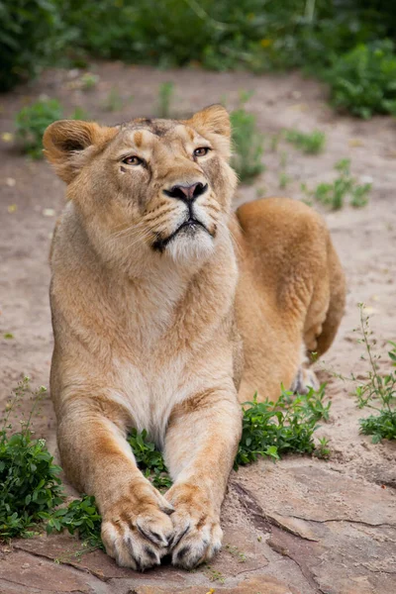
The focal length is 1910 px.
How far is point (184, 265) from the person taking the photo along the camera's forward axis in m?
7.63

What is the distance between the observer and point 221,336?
820 cm

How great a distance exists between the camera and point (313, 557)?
6520mm

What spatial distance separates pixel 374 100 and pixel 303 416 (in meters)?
10.2

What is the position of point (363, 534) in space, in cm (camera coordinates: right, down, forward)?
(59, 85, 684)

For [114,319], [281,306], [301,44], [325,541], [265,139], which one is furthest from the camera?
[301,44]

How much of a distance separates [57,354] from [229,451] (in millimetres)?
1079

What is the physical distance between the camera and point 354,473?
7809 mm

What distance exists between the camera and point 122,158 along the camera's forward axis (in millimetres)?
7773

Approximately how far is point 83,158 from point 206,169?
580 millimetres

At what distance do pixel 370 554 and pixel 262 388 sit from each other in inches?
132

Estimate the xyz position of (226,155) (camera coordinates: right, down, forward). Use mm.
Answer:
(128, -642, 8680)

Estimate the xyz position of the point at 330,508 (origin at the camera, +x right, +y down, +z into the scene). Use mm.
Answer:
(498, 796, 7180)

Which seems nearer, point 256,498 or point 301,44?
point 256,498

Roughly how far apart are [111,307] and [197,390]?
499 mm

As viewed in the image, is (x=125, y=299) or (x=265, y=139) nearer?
(x=125, y=299)

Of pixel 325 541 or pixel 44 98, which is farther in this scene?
pixel 44 98

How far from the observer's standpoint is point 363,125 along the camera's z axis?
18.5m

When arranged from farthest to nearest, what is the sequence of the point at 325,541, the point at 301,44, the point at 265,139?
the point at 301,44, the point at 265,139, the point at 325,541

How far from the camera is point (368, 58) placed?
18.7 metres

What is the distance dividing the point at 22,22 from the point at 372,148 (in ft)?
13.0

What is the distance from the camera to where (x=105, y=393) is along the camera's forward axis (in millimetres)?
7766

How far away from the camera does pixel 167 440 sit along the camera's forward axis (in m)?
7.86
